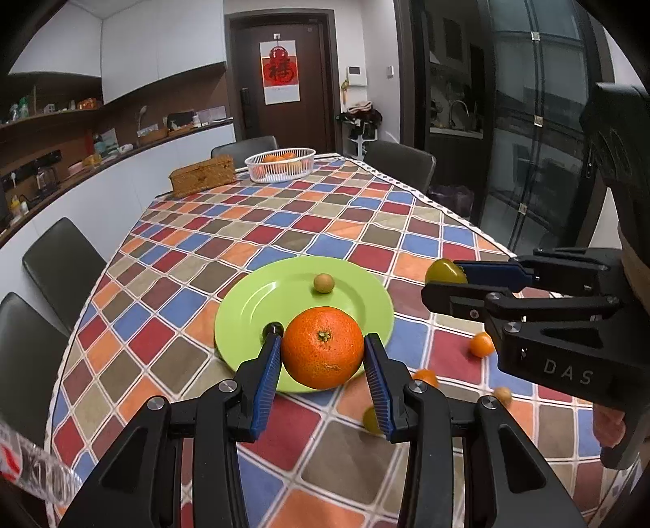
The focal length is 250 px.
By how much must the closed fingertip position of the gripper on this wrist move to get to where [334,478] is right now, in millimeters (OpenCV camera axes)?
(10, 138, 32)

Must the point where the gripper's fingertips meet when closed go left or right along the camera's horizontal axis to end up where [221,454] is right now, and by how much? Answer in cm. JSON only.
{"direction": "left", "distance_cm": 2.6}

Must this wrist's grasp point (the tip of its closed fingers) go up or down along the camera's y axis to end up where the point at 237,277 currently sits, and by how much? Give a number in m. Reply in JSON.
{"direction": "up", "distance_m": 0.032}

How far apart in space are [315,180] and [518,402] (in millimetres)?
778

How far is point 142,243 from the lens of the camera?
541 millimetres

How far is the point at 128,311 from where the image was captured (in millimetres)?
337

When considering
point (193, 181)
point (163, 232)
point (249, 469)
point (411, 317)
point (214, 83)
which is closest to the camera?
point (249, 469)

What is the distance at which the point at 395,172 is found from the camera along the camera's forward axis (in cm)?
74.8

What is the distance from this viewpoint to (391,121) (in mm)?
1734

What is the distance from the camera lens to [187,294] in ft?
1.196

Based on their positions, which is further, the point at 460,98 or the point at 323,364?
the point at 460,98

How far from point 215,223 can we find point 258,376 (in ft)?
1.851

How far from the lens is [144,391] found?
8.88 inches

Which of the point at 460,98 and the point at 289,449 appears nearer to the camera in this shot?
the point at 289,449

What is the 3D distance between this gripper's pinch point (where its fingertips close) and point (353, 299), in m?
0.199

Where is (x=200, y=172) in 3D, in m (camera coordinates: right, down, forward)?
(-0.445, -0.382, 0.783)

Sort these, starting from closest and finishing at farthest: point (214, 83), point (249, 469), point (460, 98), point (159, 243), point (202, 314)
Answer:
point (249, 469) → point (202, 314) → point (159, 243) → point (214, 83) → point (460, 98)

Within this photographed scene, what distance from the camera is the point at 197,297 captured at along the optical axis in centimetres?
35.7

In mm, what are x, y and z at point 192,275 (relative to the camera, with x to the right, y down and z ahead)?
(-232, 0, 404)

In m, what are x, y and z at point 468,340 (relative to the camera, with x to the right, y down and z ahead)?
(0.180, 0.079, 0.263)

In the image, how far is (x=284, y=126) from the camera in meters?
2.048

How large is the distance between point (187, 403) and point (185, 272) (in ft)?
1.330

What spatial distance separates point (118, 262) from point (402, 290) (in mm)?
645

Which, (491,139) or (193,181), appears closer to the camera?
(193,181)

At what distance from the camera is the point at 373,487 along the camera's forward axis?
15.1cm

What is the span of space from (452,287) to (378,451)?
0.163m

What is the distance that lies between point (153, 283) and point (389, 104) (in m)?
2.101
